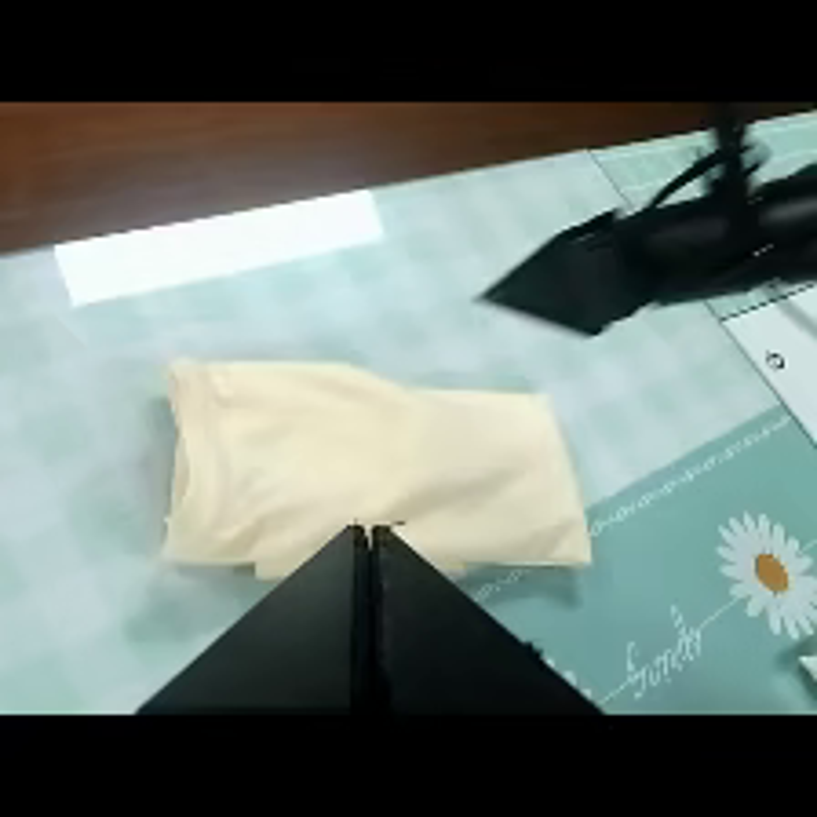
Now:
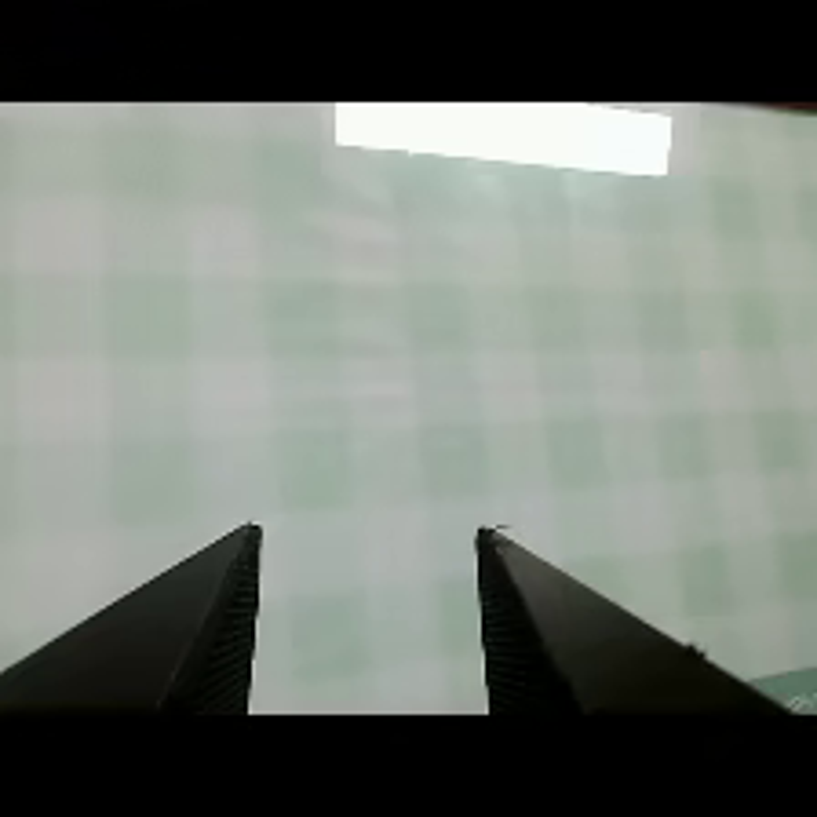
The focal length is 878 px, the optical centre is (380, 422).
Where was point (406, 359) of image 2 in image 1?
[36, 482]
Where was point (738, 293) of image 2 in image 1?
[309, 342]
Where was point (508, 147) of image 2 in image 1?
[83, 295]
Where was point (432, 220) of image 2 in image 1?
[30, 371]
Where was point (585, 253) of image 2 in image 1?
[170, 354]
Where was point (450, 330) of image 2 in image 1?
[68, 448]
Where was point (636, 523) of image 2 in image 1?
[268, 540]
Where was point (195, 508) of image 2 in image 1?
out of view
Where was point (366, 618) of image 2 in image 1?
[54, 689]
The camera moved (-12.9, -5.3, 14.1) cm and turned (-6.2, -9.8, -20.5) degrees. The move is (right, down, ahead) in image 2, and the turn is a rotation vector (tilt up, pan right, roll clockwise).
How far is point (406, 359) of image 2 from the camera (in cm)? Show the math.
Match in image 1: (36, 482)
Lens distortion: small
Without the rotation = (36, 482) rotated by (6.2, 9.8, 20.5) degrees = (213, 295)
Shift in x = 213 - 406 = -193 px
Pixels from centre = 213 - 380 = -167 px
Depth = (focal length * move right - pixels from centre * move ahead) / shift = (878 * (-12.9) - (-167) * 14.1) / (-193) = (-11326.2 - (-2354.7)) / (-193) = -8971.5 / (-193) = 46.5 cm
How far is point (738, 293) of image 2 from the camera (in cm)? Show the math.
Match in image 1: (309, 342)
Lens distortion: small
Without the rotation = (309, 342) rotated by (6.2, 9.8, 20.5) degrees = (507, 253)
Shift in x = 507 - 738 = -231 px
Pixels from centre = 507 - 380 = 127 px
Depth = (focal length * move right - pixels from centre * move ahead) / shift = (878 * (-12.9) - 127 * 14.1) / (-231) = (-11326.2 - 1790.7) / (-231) = -13116.9 / (-231) = 56.8 cm
